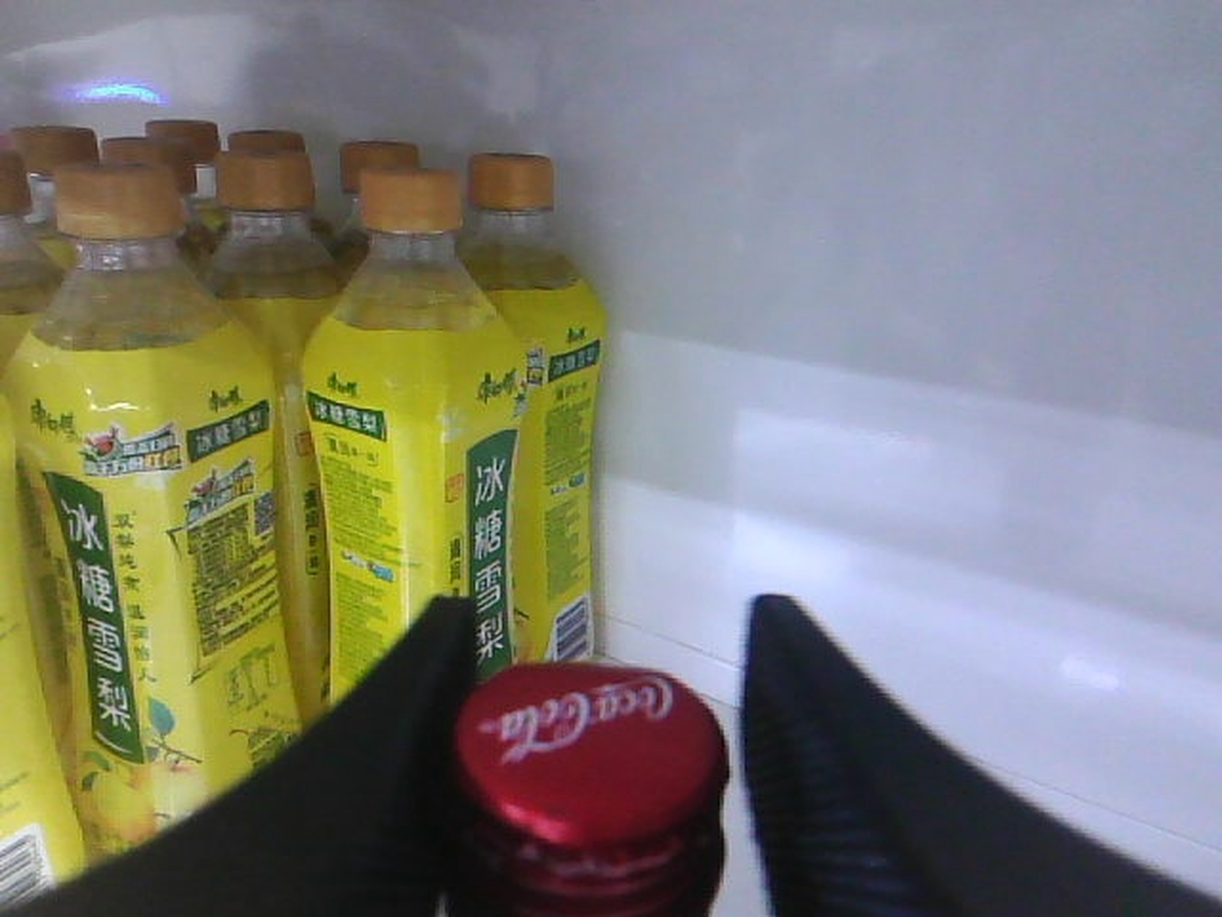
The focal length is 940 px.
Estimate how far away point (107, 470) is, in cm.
25.1
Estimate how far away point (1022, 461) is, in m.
0.31
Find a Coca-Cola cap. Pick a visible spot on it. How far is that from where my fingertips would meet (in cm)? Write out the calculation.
Where the fingertips would meet: pixel (615, 659), depth ≈ 12.0 cm
Coca-Cola cap: pixel (579, 753), depth ≈ 9.5 cm
Forward = object depth - fingertip depth = 9.5 - 12.0 = -2.5 cm
Right of the fingertips ≈ -0.4 cm
Down from the fingertips ≈ 0.3 cm
Total distance = sqrt(forward^2 + right^2 + down^2) = sqrt((-2.5)^2 + (-0.4)^2 + 0.3^2) = 2.5 cm
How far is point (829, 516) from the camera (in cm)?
35.6
